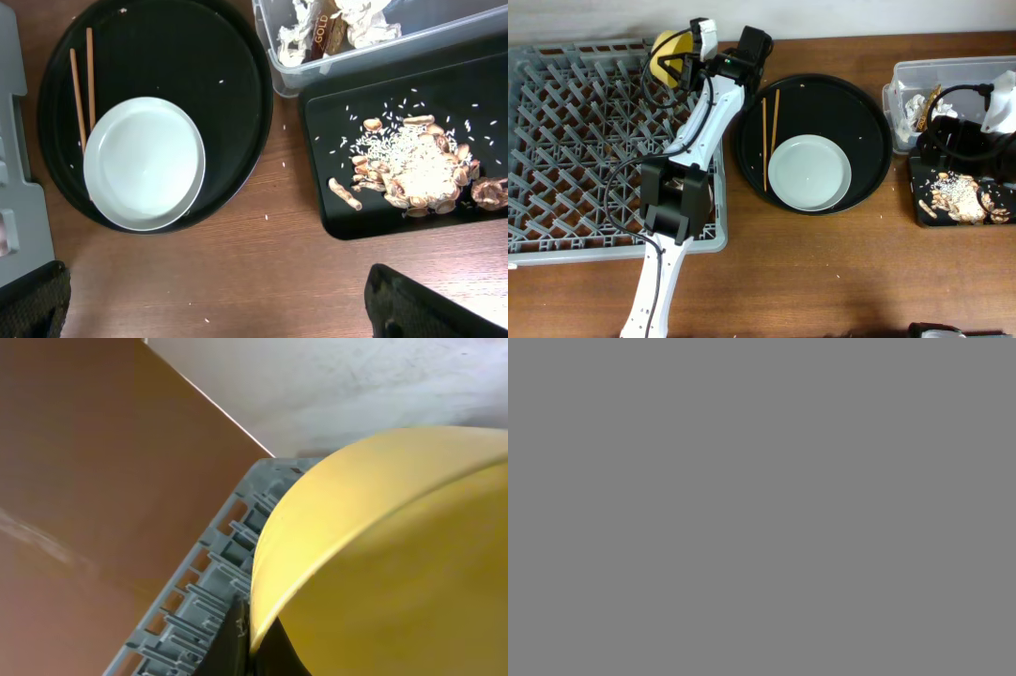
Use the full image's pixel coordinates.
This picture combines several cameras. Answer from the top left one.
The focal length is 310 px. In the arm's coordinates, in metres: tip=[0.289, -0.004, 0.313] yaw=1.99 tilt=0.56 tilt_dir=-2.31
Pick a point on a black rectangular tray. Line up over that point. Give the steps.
Black rectangular tray: at (332, 137)
Where the gripper would land: (276, 210)
Error right in the picture ≈ 0.071 m
Error up in the picture ≈ 0.094 m
Picture right, in the arm's axes = (cos(yaw), sin(yaw)) = (cos(1.99), sin(1.99)) = (-0.407, 0.913)
Picture up, in the arm's axes = (-sin(yaw), cos(yaw)) = (-0.913, -0.407)
Move = error right × picture right + error up × picture up = 0.071 × (-0.407, 0.913) + 0.094 × (-0.913, -0.407) = (-0.115, 0.027) m
Goal = tip + move = (0.289, -0.004) + (-0.115, 0.027) = (0.174, 0.023) m
Length of the move = √((-0.115)² + 0.027²) = 0.118 m
Lined up already (within 0.02 m)? 0.118 ≥ 0.02, so no
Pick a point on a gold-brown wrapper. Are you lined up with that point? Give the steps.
Gold-brown wrapper: at (325, 28)
Where the gripper would land: (276, 210)
Error right in the picture ≈ 0.062 m
Error up in the picture ≈ 0.222 m
Picture right, in the arm's axes = (cos(yaw), sin(yaw)) = (cos(1.99), sin(1.99)) = (-0.407, 0.913)
Picture up, in the arm's axes = (-sin(yaw), cos(yaw)) = (-0.913, -0.407)
Move = error right × picture right + error up × picture up = 0.062 × (-0.407, 0.913) + 0.222 × (-0.913, -0.407) = (-0.228, -0.034) m
Goal = tip + move = (0.289, -0.004) + (-0.228, -0.034) = (0.061, -0.038) m
Length of the move = √((-0.228)² + (-0.034)²) = 0.231 m
Lined up (within 0.02 m)? 0.231 ≥ 0.02, so no
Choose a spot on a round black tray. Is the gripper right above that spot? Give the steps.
Round black tray: at (180, 51)
Where the gripper would land: (276, 210)
Error right in the picture ≈ -0.135 m
Error up in the picture ≈ 0.227 m
Picture right, in the arm's axes = (cos(yaw), sin(yaw)) = (cos(1.99), sin(1.99)) = (-0.407, 0.913)
Picture up, in the arm's axes = (-sin(yaw), cos(yaw)) = (-0.913, -0.407)
Move = error right × picture right + error up × picture up = -0.135 × (-0.407, 0.913) + 0.227 × (-0.913, -0.407) = (-0.152, -0.216) m
Goal = tip + move = (0.289, -0.004) + (-0.152, -0.216) = (0.137, -0.220) m
Length of the move = √((-0.152)² + (-0.216)²) = 0.264 m
Lined up (within 0.02 m)? 0.264 ≥ 0.02, so no
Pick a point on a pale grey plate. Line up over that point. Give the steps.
Pale grey plate: at (144, 163)
Where the gripper would land: (276, 210)
Error right in the picture ≈ -0.186 m
Error up in the picture ≈ 0.063 m
Picture right, in the arm's axes = (cos(yaw), sin(yaw)) = (cos(1.99), sin(1.99)) = (-0.407, 0.913)
Picture up, in the arm's axes = (-sin(yaw), cos(yaw)) = (-0.913, -0.407)
Move = error right × picture right + error up × picture up = -0.186 × (-0.407, 0.913) + 0.063 × (-0.913, -0.407) = (0.018, -0.195) m
Goal = tip + move = (0.289, -0.004) + (0.018, -0.195) = (0.307, -0.199) m
Length of the move = √(0.018² + (-0.195)²) = 0.196 m
Lined up already (within 0.02 m)? 0.196 ≥ 0.02, so no
